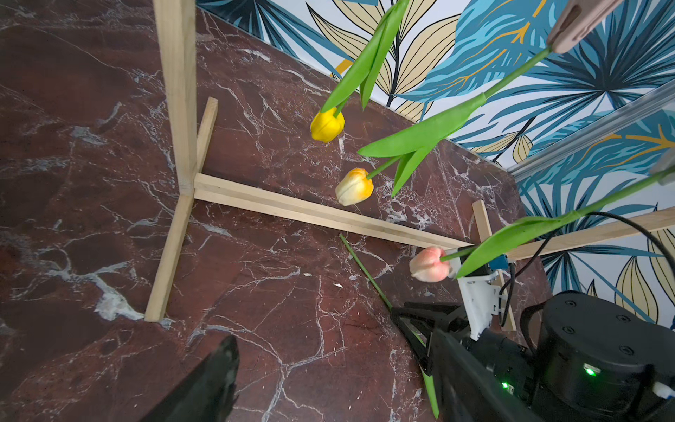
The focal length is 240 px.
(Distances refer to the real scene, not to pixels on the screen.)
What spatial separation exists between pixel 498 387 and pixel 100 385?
1.002 feet

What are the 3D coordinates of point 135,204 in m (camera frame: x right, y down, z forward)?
(-0.228, -0.006, 0.266)

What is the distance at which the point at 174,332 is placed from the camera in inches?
9.54

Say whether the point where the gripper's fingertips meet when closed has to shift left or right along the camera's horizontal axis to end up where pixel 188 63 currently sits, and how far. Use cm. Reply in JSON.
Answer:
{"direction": "left", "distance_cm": 9.2}

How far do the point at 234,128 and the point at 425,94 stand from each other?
1.524 ft

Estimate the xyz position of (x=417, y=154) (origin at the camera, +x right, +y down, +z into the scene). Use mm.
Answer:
(73, -47, 214)

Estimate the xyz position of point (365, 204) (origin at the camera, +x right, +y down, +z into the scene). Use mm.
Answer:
(52, -9, 430)

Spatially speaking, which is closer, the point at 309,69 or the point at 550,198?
the point at 309,69

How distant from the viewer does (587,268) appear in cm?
61.4

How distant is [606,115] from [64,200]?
1.090m

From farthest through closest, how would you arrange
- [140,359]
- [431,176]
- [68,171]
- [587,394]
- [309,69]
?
[431,176] > [309,69] > [68,171] > [140,359] > [587,394]

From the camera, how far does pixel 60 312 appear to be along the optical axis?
8.32 inches

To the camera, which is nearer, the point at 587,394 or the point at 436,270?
the point at 587,394

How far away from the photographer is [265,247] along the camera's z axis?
31.7 cm

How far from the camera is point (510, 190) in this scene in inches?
29.10

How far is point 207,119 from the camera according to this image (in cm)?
31.9

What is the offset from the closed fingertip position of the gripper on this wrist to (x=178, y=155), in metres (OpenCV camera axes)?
(-0.140, -0.096, 0.113)

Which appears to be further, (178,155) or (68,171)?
(68,171)

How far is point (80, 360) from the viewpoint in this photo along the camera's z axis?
207 millimetres

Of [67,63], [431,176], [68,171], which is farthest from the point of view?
[431,176]

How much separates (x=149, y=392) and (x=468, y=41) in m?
0.707

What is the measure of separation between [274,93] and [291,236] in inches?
9.89

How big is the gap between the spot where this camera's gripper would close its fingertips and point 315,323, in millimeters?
236

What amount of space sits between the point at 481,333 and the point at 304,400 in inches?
8.37

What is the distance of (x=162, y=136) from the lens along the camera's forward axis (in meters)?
0.307

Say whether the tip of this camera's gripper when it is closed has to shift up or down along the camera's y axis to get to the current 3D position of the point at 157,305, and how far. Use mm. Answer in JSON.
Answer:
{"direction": "down", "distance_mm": 35}

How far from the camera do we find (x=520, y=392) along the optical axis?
0.713 feet
